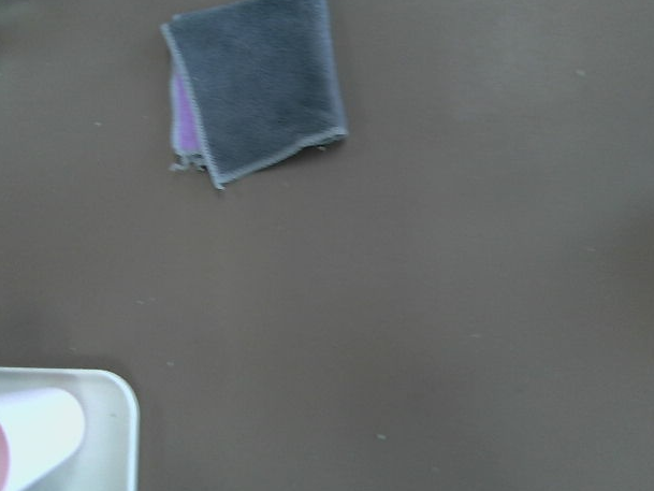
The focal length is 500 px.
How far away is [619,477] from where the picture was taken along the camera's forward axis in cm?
31.4

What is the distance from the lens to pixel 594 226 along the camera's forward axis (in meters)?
0.326

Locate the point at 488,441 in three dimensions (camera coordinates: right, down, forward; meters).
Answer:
(0.106, 0.129, 0.329)

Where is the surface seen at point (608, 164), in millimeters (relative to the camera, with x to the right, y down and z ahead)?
(185, -53, 327)

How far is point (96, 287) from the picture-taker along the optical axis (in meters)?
0.390

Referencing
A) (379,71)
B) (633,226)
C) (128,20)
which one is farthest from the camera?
(128,20)

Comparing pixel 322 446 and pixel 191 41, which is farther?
pixel 191 41

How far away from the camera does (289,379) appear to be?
35.6 cm

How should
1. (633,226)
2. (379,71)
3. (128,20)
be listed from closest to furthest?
(633,226), (379,71), (128,20)

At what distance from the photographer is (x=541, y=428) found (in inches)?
12.75

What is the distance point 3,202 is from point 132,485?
252 millimetres

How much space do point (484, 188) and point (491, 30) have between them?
0.111 metres

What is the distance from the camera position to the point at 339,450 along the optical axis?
0.347m

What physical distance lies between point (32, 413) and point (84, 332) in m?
0.070

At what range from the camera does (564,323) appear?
32.6 centimetres

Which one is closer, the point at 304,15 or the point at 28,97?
the point at 304,15

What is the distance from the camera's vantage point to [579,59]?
335 mm

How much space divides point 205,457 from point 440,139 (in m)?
0.285

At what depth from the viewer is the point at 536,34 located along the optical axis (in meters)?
0.341

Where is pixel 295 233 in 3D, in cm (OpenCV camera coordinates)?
(-2.3, -0.9, 36.3)

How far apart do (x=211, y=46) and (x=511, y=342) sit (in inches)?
11.90

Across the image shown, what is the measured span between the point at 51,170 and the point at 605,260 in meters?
0.421

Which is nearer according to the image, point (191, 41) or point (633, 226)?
point (633, 226)
